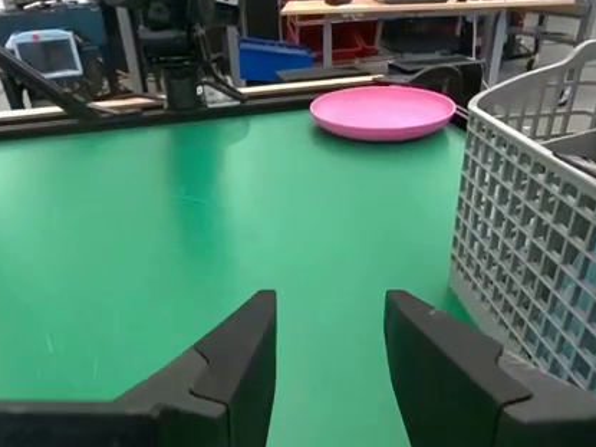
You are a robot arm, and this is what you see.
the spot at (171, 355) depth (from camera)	285 millimetres
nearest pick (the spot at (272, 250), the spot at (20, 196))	the spot at (272, 250)
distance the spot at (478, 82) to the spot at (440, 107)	2192 millimetres
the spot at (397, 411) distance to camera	246 millimetres
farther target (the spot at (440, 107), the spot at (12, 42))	the spot at (12, 42)
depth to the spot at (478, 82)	2586 millimetres
